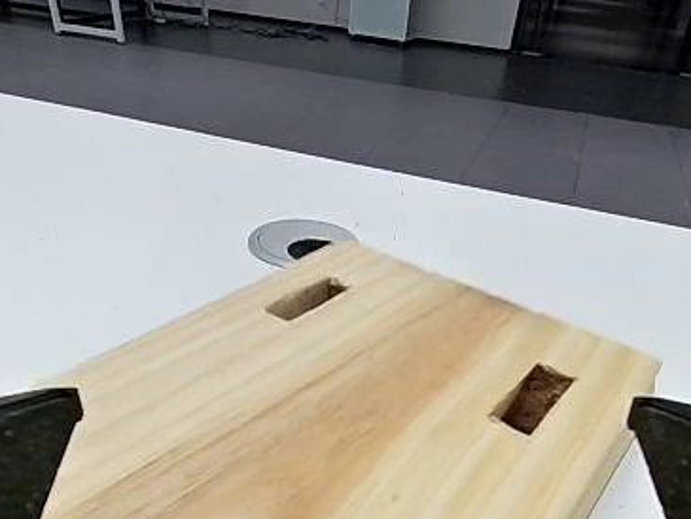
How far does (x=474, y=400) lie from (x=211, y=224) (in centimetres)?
20.2

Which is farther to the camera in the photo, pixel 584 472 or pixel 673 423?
pixel 584 472

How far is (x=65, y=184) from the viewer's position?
0.355 meters

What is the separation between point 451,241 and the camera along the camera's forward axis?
0.322m

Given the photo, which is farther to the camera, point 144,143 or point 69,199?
point 144,143

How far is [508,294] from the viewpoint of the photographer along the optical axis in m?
0.275

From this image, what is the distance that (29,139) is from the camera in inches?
16.50

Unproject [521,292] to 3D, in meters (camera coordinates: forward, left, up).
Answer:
(0.278, -0.085, -0.016)

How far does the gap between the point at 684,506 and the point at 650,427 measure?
13 mm

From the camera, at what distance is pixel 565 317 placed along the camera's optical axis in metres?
0.260

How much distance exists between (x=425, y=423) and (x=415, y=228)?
0.636 ft

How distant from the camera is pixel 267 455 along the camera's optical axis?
0.449ft

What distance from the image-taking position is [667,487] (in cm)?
8.2

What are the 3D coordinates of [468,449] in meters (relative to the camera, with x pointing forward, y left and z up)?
(0.144, -0.032, -0.050)

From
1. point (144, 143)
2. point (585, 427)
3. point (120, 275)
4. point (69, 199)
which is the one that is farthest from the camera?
point (144, 143)

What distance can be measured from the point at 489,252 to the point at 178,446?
0.714ft

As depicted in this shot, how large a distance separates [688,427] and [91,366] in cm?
15.3

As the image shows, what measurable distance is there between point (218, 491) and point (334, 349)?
66 millimetres

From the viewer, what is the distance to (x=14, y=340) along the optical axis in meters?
0.222

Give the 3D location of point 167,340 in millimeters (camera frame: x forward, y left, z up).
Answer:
(182, 56, -26)

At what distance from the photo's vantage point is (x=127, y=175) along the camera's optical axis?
0.373 m

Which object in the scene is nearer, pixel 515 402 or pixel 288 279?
pixel 515 402

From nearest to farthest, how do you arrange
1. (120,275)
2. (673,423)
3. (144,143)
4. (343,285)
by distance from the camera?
(673,423), (343,285), (120,275), (144,143)
